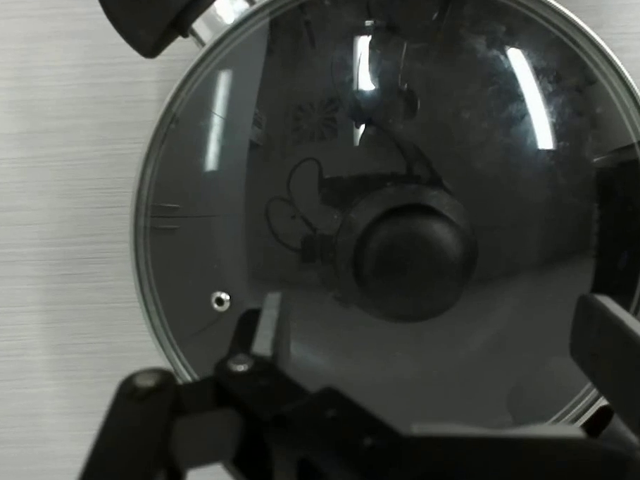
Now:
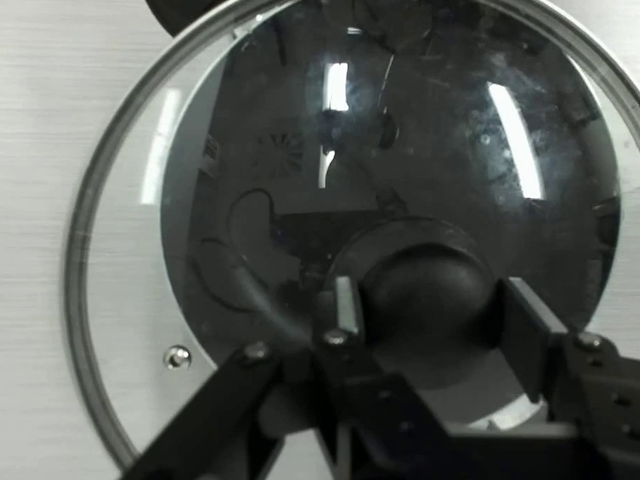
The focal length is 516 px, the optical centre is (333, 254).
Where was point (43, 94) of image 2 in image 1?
[16, 116]
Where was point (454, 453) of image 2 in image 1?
on the gripper
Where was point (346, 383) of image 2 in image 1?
on the gripper
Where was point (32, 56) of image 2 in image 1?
[2, 77]
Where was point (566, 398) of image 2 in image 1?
on the gripper
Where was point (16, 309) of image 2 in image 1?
[7, 336]
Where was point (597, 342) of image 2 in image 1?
on the gripper
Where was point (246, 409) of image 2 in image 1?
on the gripper
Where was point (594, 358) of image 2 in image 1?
on the gripper
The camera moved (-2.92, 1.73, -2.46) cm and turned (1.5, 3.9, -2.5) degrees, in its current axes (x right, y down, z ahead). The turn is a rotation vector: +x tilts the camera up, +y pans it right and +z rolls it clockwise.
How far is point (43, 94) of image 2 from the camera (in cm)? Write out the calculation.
Same point in image 1: (16, 116)
Lens distortion: small
Without the rotation = (16, 116) rotated by (-1.5, -3.9, 2.5) degrees = (-26, 110)
Shift in x = -26 - 43 = -69 px
Pixels from centre = -26 - 333 = -359 px
Depth = (focal length · move right - pixels from centre · move ahead) / shift = (516 · (-2.92) - (-359) · (-2.46)) / (-69) = (-1506.72 - 883.14) / (-69) = -2389.86 / (-69) = 34.6 cm
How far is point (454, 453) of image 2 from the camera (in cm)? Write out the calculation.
Same point in image 1: it moves with the camera, so can't triangulate
Estimated depth ≈ 8.2 cm
